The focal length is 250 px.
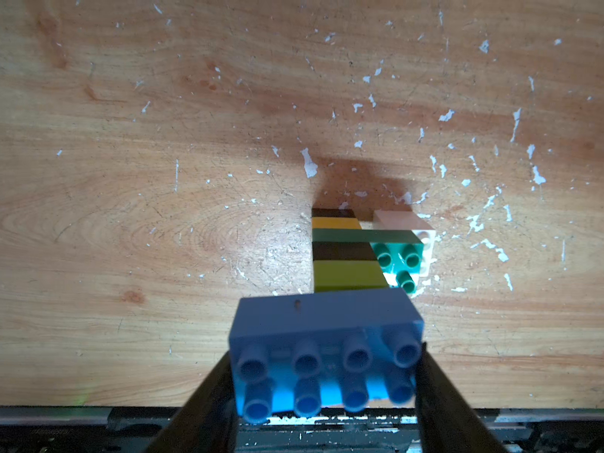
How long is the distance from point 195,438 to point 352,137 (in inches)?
6.45

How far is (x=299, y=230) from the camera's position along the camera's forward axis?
0.649 feet

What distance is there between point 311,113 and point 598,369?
1.253 ft

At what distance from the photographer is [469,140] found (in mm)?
172

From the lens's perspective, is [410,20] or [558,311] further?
[558,311]

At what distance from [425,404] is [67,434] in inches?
13.90

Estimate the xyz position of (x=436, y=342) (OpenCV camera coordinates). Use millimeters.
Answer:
(129, 103, 233)

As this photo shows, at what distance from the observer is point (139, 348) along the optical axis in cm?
23.8

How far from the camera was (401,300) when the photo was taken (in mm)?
89

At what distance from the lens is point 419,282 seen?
21.2 centimetres

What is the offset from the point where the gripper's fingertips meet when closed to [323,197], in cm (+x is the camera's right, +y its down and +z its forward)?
(0.8, -6.9, 9.2)

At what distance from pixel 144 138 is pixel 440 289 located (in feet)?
0.831

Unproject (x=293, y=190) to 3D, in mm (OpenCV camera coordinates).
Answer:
(-5, -25, 187)

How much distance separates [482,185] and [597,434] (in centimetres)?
34.5

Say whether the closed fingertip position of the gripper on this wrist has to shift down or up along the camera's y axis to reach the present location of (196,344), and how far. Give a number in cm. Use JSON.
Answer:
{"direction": "down", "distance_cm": 4.9}

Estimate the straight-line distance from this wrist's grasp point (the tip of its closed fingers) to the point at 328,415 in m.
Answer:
0.223

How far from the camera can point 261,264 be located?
209 mm

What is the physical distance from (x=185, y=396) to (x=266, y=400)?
0.734 ft

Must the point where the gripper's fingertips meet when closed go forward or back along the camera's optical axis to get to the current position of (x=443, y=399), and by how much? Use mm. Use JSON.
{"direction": "back", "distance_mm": 31}

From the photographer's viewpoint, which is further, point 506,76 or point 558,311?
point 558,311

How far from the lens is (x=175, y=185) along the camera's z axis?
0.188 metres

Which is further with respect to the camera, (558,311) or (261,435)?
(261,435)

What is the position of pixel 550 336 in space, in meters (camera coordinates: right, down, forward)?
(0.245, 0.101, 0.230)

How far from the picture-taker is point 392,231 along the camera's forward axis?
15.2 cm

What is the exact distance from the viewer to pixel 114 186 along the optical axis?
19.0 cm

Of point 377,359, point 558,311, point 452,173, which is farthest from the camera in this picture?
point 558,311

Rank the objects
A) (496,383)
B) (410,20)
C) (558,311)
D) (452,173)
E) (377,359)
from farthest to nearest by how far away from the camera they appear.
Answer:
(496,383) > (558,311) > (452,173) > (410,20) > (377,359)
